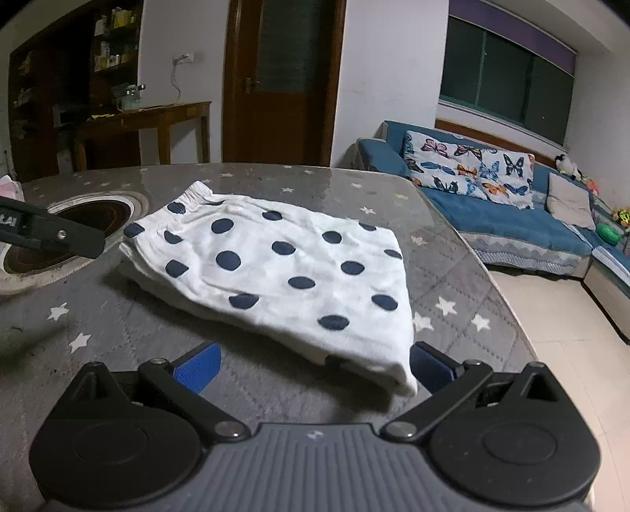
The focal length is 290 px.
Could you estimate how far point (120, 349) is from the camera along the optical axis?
17.8 cm

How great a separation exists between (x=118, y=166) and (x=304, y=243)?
282.6 cm

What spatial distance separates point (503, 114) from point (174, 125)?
3.210 m

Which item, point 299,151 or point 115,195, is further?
point 299,151

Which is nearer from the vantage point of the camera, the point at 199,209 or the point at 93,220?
the point at 199,209

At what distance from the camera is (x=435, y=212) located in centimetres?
45.8

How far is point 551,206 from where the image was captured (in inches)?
73.12

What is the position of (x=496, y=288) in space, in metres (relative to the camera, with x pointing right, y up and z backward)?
(0.203, -0.017, -0.284)

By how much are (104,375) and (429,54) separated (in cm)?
244.7

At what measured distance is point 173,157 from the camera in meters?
2.153

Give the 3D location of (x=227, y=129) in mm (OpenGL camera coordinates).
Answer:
(-697, 1139, -2044)

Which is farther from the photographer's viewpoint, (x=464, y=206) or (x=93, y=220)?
(x=464, y=206)

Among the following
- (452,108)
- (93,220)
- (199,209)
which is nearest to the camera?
(199,209)

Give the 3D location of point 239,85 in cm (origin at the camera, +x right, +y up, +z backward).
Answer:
(-60.1, 148.8, -191.8)

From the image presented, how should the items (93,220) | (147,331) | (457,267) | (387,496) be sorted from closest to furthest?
(387,496) < (147,331) < (457,267) < (93,220)

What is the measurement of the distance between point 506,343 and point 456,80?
10.022ft

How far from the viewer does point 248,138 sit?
224.3 cm

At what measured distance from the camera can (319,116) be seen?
2.130 meters

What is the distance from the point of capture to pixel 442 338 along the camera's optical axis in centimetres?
21.8

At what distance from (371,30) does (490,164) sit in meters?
1.334

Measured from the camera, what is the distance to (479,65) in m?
2.041

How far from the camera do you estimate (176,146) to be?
6.883ft

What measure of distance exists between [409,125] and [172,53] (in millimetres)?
1970
